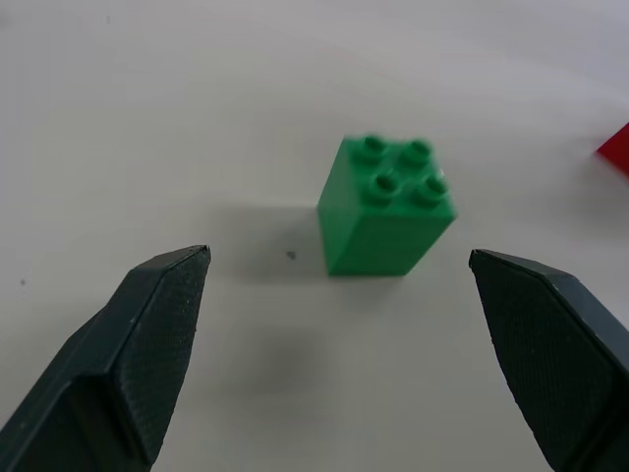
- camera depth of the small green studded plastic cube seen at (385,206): 4.7 inches
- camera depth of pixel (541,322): 2.8 inches
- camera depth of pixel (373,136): 5.1 inches
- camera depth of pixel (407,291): 5.6 inches
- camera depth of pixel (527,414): 2.9 inches
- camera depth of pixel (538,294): 2.9 inches
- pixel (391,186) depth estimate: 4.8 inches
